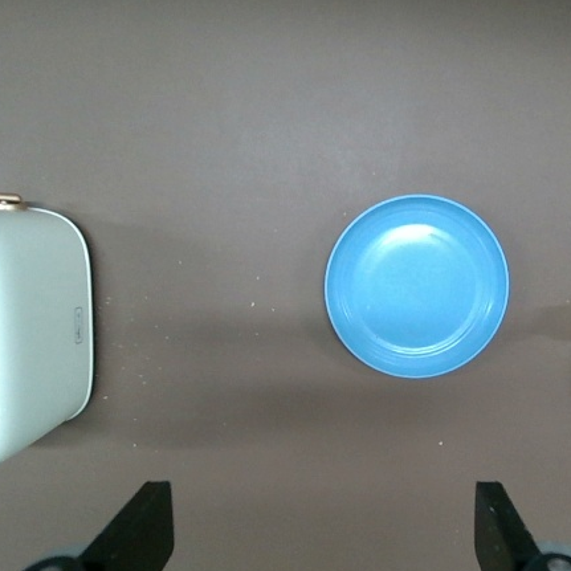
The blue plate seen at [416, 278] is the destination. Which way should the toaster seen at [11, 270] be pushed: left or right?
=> right
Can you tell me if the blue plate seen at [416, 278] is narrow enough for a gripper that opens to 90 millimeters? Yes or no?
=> no
